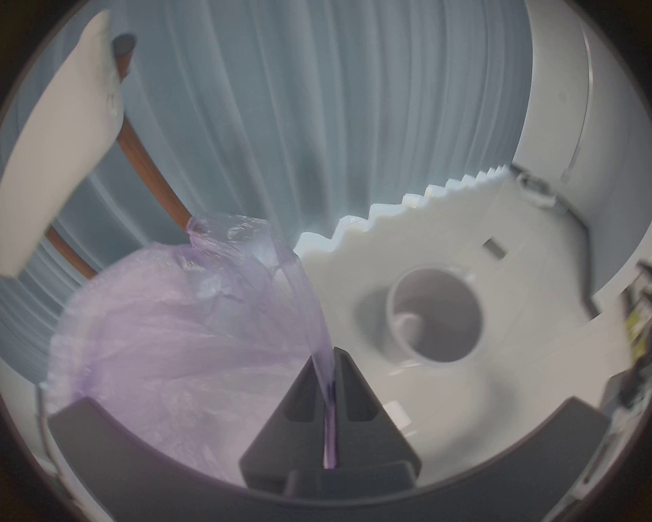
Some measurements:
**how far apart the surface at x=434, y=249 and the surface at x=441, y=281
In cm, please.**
36.7 centimetres.

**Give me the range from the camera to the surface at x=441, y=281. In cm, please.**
37.7 centimetres.

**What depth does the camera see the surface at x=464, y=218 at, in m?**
0.775 metres.

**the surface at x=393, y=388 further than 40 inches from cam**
No.

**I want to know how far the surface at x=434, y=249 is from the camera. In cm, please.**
67.7 centimetres.

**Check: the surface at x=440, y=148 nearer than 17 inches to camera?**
No.

